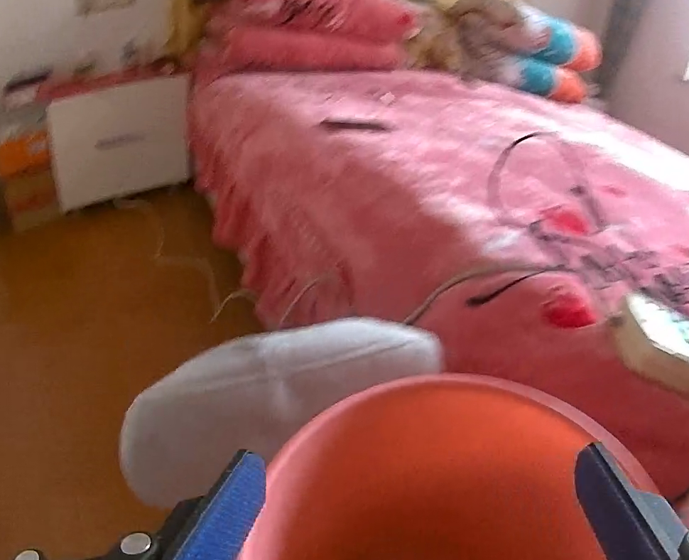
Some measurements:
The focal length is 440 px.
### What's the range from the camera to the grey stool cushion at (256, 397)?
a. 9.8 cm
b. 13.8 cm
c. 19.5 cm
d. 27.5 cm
d

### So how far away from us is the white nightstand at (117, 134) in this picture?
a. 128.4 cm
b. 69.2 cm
a

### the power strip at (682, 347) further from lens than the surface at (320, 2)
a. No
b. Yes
a

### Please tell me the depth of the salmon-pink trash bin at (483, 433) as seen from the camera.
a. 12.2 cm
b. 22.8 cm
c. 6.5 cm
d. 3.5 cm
b

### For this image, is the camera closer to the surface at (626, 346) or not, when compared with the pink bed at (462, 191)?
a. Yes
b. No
a

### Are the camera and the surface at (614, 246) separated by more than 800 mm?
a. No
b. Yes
a

